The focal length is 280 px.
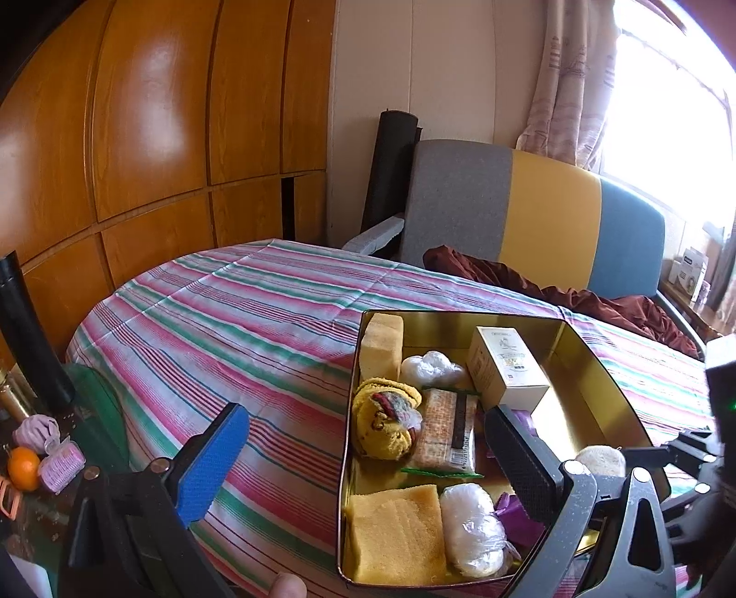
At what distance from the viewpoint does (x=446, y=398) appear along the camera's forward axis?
0.245 metres

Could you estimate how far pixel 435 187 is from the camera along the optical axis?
951 mm

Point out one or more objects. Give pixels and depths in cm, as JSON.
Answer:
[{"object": "gold tin tray", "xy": [594, 367], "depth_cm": 24.4}]

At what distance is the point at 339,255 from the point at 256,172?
1.903 ft

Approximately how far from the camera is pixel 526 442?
7.5cm

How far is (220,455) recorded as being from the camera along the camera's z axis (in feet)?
0.267

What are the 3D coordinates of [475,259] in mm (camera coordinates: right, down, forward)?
(269, -152, 648)

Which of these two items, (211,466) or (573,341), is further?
(573,341)

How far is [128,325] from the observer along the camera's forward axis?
352mm

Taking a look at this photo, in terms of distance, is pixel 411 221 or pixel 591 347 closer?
pixel 591 347

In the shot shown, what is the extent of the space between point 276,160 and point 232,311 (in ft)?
2.718

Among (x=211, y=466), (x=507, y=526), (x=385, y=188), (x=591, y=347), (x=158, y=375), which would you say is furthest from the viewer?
(x=385, y=188)

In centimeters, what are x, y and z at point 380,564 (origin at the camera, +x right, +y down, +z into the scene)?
(0.8, 13.5, 11.4)

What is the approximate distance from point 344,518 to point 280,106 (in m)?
1.222

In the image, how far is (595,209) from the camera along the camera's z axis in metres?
0.722

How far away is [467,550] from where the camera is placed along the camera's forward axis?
11.5 cm

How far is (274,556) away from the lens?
135mm

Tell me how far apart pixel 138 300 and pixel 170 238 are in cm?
30.0
